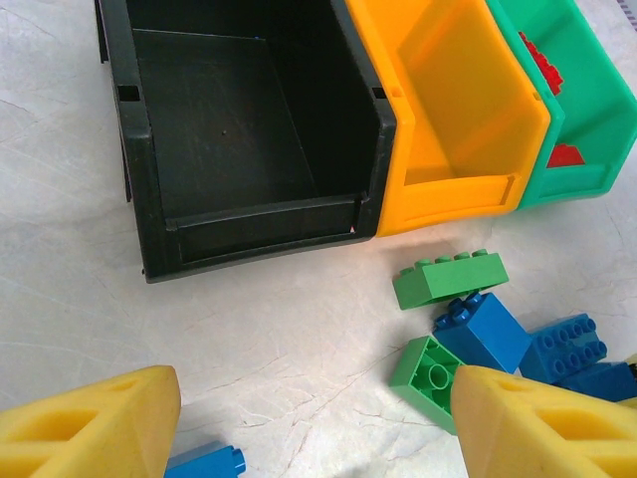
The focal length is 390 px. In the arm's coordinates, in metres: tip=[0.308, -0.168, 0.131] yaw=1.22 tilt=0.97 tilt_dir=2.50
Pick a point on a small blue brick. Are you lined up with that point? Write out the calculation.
Small blue brick: at (479, 329)
Going straight down, the gripper lands at: (224, 410)
Offset right in the image ~ 0.133 m
Offset up in the image ~ 0.043 m
Image right, in the arm's axes = (cos(yaw), sin(yaw)) = (cos(1.22), sin(1.22)) = (0.344, 0.939)
Image up, in the arm's axes = (-sin(yaw), cos(yaw)) = (-0.939, 0.344)
Move = offset right * image right + offset up * image up = 0.133 * (0.344, 0.939) + 0.043 * (-0.939, 0.344) = (0.005, 0.140) m
Goal = tip + move = (0.308, -0.168) + (0.005, 0.140) = (0.313, -0.028) m
Distance to move = sqrt(0.005**2 + 0.140**2) = 0.140 m
Lined up (within 0.02 m)? 0.140 >= 0.02, so no
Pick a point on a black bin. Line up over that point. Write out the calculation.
Black bin: at (257, 121)
Going straight down, the gripper lands at: (224, 410)
Offset right in the image ~ 0.002 m
Offset up in the image ~ 0.170 m
Image right, in the arm's axes = (cos(yaw), sin(yaw)) = (cos(1.22), sin(1.22)) = (0.344, 0.939)
Image up, in the arm's axes = (-sin(yaw), cos(yaw)) = (-0.939, 0.344)
Move = offset right * image right + offset up * image up = 0.002 * (0.344, 0.939) + 0.170 * (-0.939, 0.344) = (-0.159, 0.060) m
Goal = tip + move = (0.308, -0.168) + (-0.159, 0.060) = (0.149, -0.108) m
Distance to move = sqrt((-0.159)**2 + 0.060**2) = 0.170 m
Lined up to begin with (within 0.02 m)? 0.170 >= 0.02, so no
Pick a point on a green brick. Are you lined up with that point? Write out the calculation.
Green brick: at (428, 283)
Going straight down, the gripper lands at: (224, 410)
Offset right in the image ~ 0.101 m
Offset up in the image ~ 0.066 m
Image right, in the arm's axes = (cos(yaw), sin(yaw)) = (cos(1.22), sin(1.22)) = (0.344, 0.939)
Image up, in the arm's axes = (-sin(yaw), cos(yaw)) = (-0.939, 0.344)
Move = offset right * image right + offset up * image up = 0.101 * (0.344, 0.939) + 0.066 * (-0.939, 0.344) = (-0.027, 0.118) m
Goal = tip + move = (0.308, -0.168) + (-0.027, 0.118) = (0.281, -0.050) m
Distance to move = sqrt((-0.027)**2 + 0.118**2) = 0.121 m
Lined up (within 0.02 m)? 0.121 >= 0.02, so no
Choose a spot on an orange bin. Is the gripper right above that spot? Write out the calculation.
Orange bin: at (472, 115)
Going straight down, the gripper lands at: (224, 410)
Offset right in the image ~ 0.149 m
Offset up in the image ~ 0.195 m
Image right, in the arm's axes = (cos(yaw), sin(yaw)) = (cos(1.22), sin(1.22)) = (0.344, 0.939)
Image up, in the arm's axes = (-sin(yaw), cos(yaw)) = (-0.939, 0.344)
Move = offset right * image right + offset up * image up = 0.149 * (0.344, 0.939) + 0.195 * (-0.939, 0.344) = (-0.132, 0.207) m
Goal = tip + move = (0.308, -0.168) + (-0.132, 0.207) = (0.176, 0.039) m
Distance to move = sqrt((-0.132)**2 + 0.207**2) = 0.246 m
Lined up (within 0.02 m)? 0.246 >= 0.02, so no
